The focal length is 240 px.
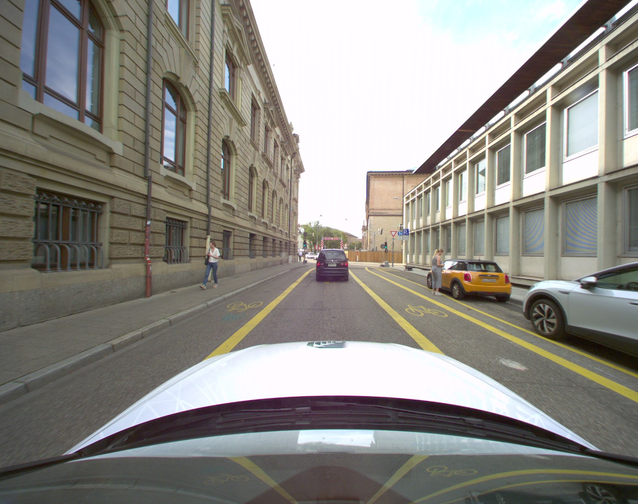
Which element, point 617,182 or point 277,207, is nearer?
point 617,182

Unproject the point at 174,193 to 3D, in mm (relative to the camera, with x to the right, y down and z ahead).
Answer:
(-5446, -2044, 8703)

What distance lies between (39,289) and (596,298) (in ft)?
31.5

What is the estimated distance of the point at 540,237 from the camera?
34.9 ft

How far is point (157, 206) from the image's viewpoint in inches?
301

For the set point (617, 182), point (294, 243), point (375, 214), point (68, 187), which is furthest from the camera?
point (375, 214)

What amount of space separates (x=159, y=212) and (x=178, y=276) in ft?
7.47

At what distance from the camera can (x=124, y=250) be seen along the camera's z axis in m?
6.37

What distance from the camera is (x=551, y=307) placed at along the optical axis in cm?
450

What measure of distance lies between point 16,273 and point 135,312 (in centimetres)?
193

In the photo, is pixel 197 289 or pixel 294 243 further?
pixel 294 243

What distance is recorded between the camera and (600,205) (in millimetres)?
7933

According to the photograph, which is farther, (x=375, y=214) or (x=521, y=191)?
(x=375, y=214)

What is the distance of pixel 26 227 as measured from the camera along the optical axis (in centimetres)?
428

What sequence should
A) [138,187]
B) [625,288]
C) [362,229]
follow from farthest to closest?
[362,229], [138,187], [625,288]

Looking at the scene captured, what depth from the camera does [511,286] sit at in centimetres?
800

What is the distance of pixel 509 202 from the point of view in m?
12.1

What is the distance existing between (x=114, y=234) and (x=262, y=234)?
43.9 feet

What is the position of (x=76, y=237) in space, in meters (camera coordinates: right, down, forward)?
(-5.69, -0.31, 5.50)

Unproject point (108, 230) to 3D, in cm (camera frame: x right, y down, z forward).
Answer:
(-545, -50, 606)

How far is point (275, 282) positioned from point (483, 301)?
8926 mm

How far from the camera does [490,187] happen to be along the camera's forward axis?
13710 mm

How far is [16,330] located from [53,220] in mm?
2185
